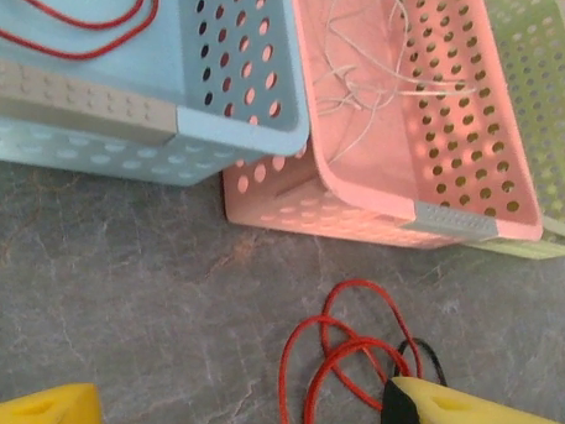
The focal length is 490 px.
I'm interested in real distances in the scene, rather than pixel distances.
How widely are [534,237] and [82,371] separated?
28.0 cm

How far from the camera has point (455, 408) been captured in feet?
0.259

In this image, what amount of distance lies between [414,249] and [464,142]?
88 millimetres

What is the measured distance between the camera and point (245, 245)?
0.275 meters

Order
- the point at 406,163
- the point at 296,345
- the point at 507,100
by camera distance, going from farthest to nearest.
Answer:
the point at 406,163
the point at 507,100
the point at 296,345

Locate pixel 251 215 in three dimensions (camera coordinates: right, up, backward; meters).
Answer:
(-0.017, -0.002, -0.257)

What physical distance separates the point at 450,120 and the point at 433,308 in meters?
0.145

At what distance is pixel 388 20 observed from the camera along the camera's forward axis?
44.9cm

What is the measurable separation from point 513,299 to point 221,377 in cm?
33.7

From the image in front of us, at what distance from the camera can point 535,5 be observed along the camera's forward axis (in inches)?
21.87

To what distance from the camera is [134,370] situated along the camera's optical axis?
0.689ft

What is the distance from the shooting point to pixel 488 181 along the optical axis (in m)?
0.363

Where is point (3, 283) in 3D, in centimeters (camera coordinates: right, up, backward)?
(-11.2, -2.9, -18.4)

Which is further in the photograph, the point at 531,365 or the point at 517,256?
the point at 517,256

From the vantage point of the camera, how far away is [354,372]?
303 millimetres

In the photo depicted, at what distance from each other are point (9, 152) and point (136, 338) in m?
0.097

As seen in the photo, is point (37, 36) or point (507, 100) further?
point (507, 100)

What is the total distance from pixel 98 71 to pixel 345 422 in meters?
0.239

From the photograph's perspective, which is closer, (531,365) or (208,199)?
(208,199)

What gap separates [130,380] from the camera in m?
0.208

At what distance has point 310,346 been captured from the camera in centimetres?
28.6

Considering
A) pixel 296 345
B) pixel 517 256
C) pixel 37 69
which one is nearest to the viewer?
pixel 37 69

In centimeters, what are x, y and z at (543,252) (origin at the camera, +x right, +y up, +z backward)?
(24.3, -3.9, -47.7)
